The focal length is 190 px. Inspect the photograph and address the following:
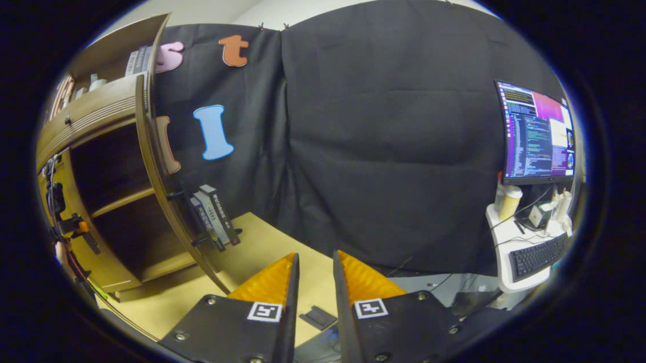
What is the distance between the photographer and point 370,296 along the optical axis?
78 millimetres

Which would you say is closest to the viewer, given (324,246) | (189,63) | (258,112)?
(189,63)

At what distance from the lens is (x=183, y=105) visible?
655mm

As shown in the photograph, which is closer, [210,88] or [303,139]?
[210,88]

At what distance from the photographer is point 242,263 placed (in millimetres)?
606

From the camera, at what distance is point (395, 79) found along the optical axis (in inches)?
25.46

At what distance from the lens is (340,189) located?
3.392 ft

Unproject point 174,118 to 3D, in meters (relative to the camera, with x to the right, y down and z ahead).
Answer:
(-0.727, -0.351, 0.639)

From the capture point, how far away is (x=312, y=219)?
1326 millimetres

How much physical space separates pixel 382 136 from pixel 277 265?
787 mm

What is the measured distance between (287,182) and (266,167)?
0.219 m

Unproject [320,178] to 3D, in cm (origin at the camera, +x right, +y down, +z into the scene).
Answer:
(-1.3, -1.9, 109.1)

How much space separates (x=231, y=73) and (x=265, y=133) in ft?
1.643

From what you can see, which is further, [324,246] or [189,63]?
[324,246]

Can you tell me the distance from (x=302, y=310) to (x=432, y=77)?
1052mm

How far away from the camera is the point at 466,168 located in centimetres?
61.5

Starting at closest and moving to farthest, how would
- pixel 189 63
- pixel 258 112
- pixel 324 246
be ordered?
1. pixel 189 63
2. pixel 258 112
3. pixel 324 246

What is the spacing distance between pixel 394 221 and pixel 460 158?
0.498m

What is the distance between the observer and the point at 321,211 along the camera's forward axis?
126.7 centimetres

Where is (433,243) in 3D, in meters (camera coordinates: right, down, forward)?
(0.607, 0.384, 0.825)

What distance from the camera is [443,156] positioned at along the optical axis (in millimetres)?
654

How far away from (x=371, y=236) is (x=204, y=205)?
0.914 metres

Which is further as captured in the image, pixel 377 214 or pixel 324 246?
pixel 324 246
